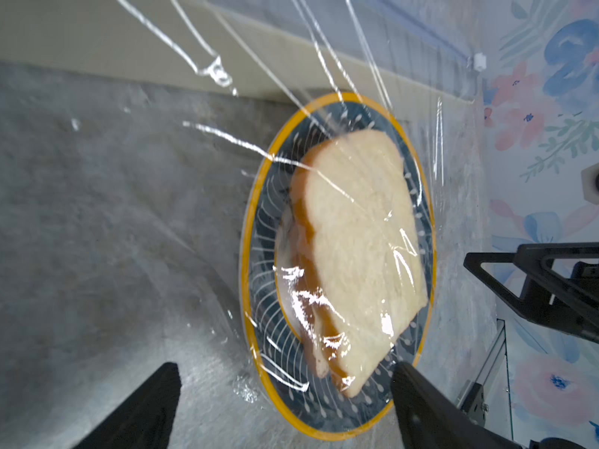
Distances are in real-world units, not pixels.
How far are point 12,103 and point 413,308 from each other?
0.238 m

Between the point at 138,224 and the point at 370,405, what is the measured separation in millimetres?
172

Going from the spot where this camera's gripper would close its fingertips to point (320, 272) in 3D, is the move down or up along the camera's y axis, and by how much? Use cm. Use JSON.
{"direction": "up", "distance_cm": 3.0}

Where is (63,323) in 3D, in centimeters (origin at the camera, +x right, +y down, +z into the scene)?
(-9.2, 3.6, 9.3)

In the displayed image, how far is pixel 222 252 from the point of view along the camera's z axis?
0.451 ft

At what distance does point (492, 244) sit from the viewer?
586 mm

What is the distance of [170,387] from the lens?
0.083m

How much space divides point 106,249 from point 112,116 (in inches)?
2.10

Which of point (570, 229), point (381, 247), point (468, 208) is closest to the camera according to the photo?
point (381, 247)

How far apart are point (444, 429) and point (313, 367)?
0.079 meters

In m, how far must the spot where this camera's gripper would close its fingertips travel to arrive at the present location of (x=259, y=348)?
0.021

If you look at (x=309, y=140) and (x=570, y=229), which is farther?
(x=570, y=229)

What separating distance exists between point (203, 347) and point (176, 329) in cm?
1.8

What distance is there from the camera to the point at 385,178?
0.165 metres

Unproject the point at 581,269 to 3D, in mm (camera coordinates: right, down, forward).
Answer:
(188, 28, 178)

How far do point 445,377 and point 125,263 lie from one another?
408 mm

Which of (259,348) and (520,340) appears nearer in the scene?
(259,348)

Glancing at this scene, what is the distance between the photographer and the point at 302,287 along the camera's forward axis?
0.419ft

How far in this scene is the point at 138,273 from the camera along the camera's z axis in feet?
0.362

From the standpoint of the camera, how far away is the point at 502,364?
1.852ft

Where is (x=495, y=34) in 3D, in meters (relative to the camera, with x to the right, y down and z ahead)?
(0.385, -0.351, 0.520)

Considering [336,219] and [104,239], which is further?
[336,219]

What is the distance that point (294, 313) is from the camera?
12.8cm

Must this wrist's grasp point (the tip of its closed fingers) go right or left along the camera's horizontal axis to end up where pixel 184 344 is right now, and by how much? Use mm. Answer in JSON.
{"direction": "left", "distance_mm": 53}

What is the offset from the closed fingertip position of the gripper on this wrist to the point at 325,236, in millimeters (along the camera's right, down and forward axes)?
(17, -46, 32)

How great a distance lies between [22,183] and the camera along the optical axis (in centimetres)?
8.7

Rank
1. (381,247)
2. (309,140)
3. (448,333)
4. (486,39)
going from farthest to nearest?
(486,39), (448,333), (381,247), (309,140)
